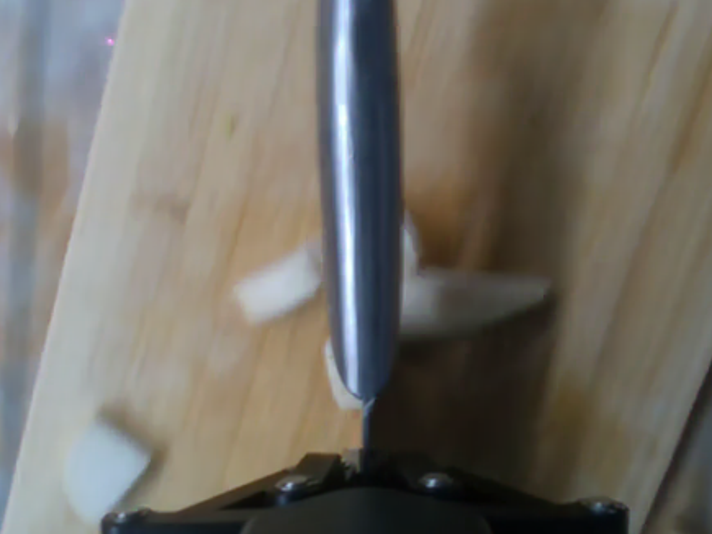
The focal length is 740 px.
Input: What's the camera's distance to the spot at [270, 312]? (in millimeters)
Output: about 254 mm
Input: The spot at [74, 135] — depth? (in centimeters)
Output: about 28.1 cm
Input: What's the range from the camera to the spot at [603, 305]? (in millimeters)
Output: about 264 mm
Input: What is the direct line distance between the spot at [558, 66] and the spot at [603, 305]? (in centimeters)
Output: about 8.6 cm
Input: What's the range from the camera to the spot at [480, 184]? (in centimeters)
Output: about 26.0 cm
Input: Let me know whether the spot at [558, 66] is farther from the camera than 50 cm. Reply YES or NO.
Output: NO
